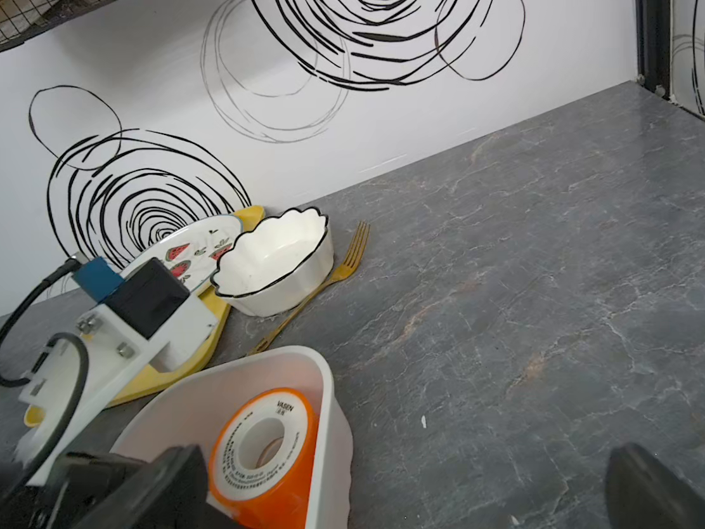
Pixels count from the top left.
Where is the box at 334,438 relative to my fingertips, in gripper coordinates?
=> left by 4.2 centimeters, down by 12.8 centimeters, forward by 10.8 centimeters
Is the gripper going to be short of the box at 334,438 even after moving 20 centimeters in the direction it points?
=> no
